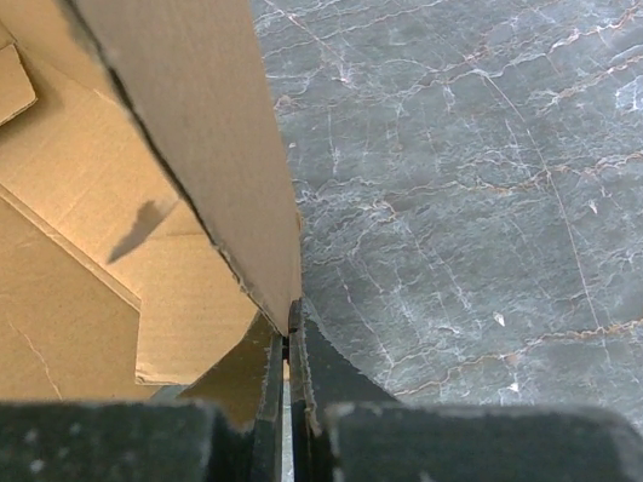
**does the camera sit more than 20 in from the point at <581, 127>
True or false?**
false

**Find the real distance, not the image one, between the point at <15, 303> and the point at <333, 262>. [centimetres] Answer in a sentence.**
Measured point to point, the point at <15, 303> and the point at <333, 262> are 13.5 cm apart.

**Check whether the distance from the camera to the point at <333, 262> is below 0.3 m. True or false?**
true

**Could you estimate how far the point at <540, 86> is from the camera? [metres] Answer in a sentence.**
The point at <540, 86> appears at a camera distance of 0.223 m.

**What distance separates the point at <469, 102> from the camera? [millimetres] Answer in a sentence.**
The camera sees the point at <469, 102> at a depth of 224 mm.

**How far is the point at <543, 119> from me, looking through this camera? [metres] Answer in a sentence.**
Relative to the camera, the point at <543, 119> sits at a depth of 0.218 m.

